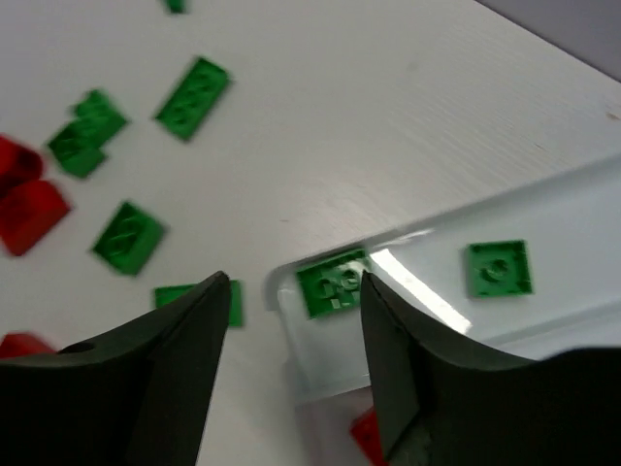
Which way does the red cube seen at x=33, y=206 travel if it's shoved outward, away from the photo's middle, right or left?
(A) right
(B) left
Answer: (B)
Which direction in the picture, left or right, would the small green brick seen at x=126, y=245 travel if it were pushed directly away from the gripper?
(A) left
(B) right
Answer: (A)
